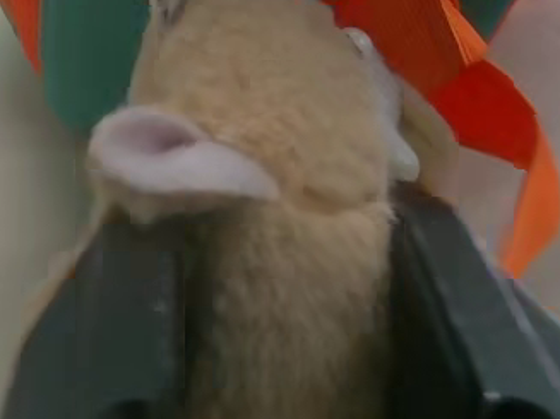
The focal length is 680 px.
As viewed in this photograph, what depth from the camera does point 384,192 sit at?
7.9cm

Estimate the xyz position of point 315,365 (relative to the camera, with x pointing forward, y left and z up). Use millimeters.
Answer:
(73, -3, -16)

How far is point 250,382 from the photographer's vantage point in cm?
7.1

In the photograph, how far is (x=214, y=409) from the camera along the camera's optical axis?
0.07 meters

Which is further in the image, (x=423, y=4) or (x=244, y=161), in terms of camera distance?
(x=423, y=4)

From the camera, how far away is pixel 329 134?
3.08 inches

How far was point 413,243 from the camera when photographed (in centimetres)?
7.5

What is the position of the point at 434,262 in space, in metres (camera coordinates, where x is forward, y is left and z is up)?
(0.072, -0.015, -0.005)

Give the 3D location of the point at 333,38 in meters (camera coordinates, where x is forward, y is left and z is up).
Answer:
(0.090, -0.007, 0.023)

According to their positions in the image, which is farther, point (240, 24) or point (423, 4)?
point (423, 4)

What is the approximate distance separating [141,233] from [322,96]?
1.10 inches

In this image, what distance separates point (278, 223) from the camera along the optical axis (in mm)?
72

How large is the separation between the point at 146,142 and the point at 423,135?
0.147 ft

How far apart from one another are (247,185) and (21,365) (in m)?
0.03

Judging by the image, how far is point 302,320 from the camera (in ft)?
0.24

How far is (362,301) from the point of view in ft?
0.24

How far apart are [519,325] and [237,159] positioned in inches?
1.25

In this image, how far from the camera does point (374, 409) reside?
0.252ft

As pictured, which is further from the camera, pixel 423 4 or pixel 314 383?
pixel 423 4
